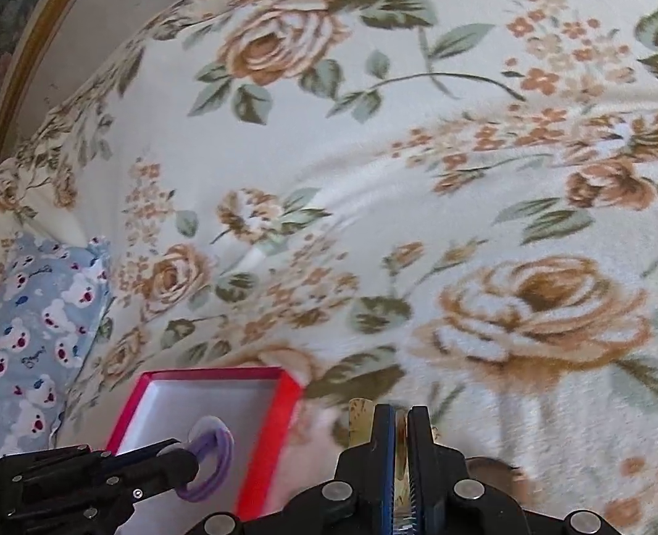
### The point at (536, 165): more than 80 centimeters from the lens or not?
No.

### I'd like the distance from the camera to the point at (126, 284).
65.5 centimeters.

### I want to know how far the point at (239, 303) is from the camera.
46.6 centimeters.

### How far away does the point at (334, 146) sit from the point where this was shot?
45.7 centimeters.

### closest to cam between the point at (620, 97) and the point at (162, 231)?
The point at (620, 97).

